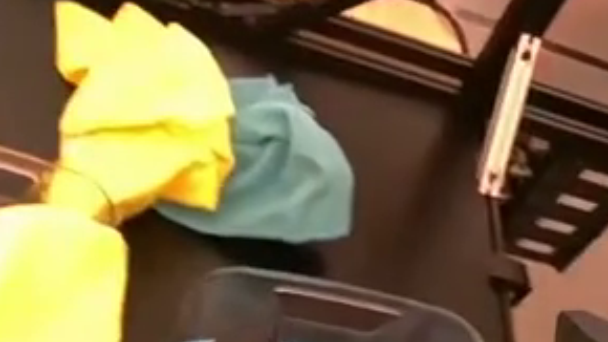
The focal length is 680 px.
The estimated depth of the spot at pixel 388,198 from the camera is 585 millimetres.
The estimated depth of the spot at pixel 294,74 from the camera is 656 millimetres.
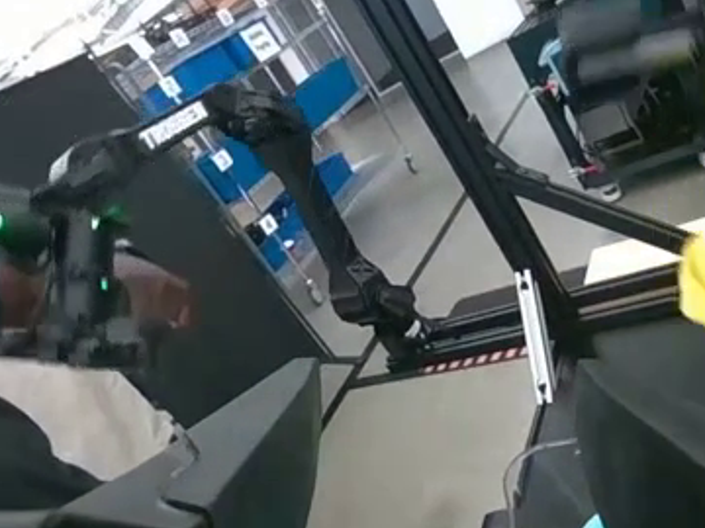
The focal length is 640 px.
The estimated depth of the spot at pixel 490,36 from the camera is 5301 millimetres.
The estimated depth of the spot at pixel 447,384 from the camera is 2306 millimetres.
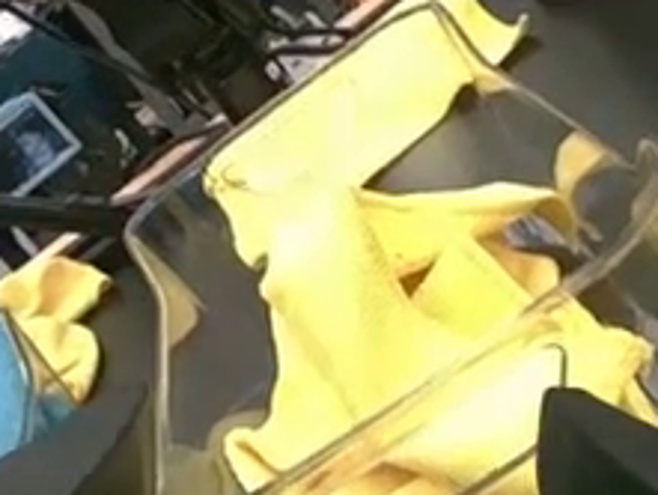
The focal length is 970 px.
The estimated depth of the spot at pixel 608,490 from the camera is 89 millimetres.
The estimated depth of the spot at pixel 412,356 from the camera is 288 millimetres.
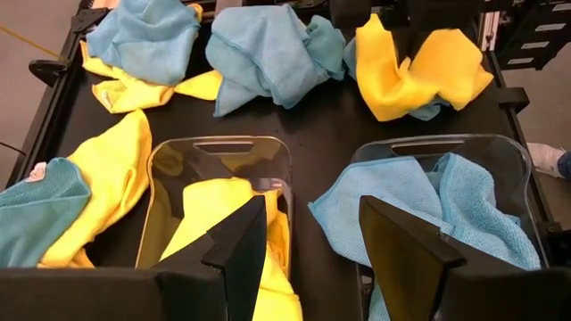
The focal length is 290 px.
The estimated depth of the spot at pixel 12,116 from the camera is 1695 millimetres.
The estimated depth of the spot at pixel 272,91 from the camera is 414 millimetres.
